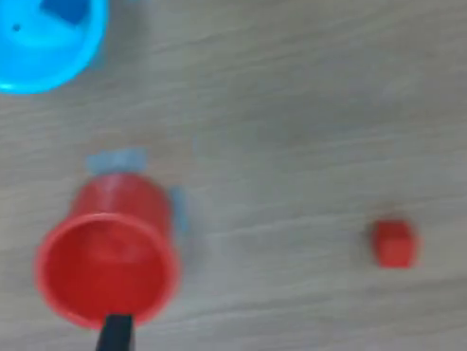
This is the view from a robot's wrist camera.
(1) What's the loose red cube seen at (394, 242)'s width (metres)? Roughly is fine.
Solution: 0.04
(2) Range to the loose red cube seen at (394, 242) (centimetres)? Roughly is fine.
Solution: 42
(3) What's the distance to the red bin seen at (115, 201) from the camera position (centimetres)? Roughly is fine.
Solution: 39
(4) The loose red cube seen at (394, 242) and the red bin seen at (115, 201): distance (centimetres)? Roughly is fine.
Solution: 21
